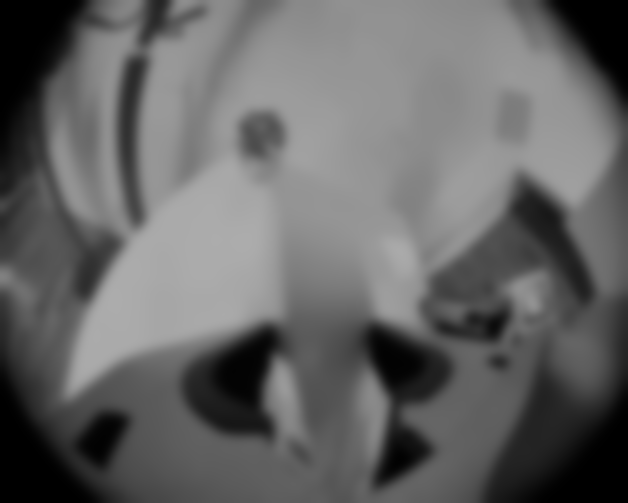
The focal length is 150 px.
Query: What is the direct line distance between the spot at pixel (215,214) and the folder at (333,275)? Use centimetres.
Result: 23.1 cm
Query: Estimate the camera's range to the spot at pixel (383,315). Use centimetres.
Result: 10.6 cm
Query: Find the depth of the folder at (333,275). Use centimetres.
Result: 9.5 cm
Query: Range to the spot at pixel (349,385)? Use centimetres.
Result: 7.5 cm
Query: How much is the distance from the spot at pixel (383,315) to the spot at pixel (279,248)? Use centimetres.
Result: 9.3 cm
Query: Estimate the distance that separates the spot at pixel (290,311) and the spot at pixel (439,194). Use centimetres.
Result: 76.2 cm
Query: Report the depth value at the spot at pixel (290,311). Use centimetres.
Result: 7.4 cm
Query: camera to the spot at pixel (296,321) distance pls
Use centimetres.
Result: 7.3 cm
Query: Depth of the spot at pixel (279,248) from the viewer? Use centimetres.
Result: 8.7 cm
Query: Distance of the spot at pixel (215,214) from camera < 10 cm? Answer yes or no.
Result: no
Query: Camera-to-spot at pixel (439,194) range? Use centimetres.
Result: 52.4 cm
